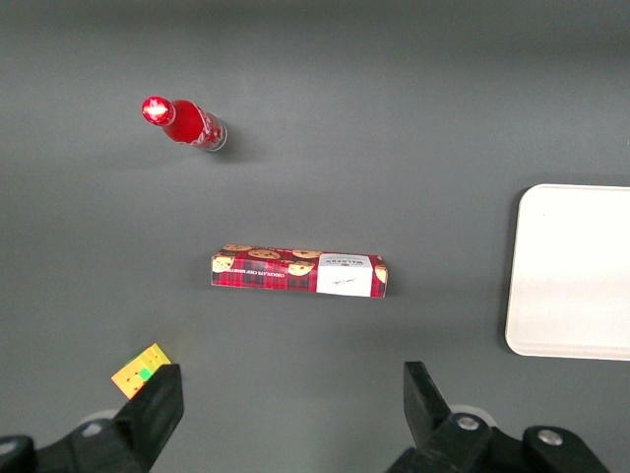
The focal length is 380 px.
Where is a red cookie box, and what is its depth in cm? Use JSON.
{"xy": [239, 266], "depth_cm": 50.3}
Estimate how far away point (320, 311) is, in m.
0.595
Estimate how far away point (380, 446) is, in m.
0.624
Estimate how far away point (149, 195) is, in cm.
57.9
